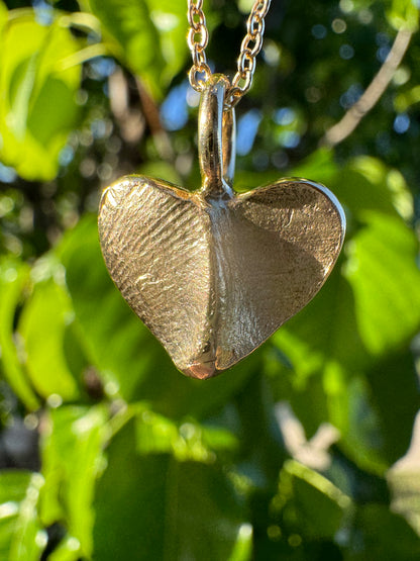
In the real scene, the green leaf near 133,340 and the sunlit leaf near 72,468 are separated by 5 cm, point to point.
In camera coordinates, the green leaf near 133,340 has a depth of 25 cm.
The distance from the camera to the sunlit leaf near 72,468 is 28 cm.
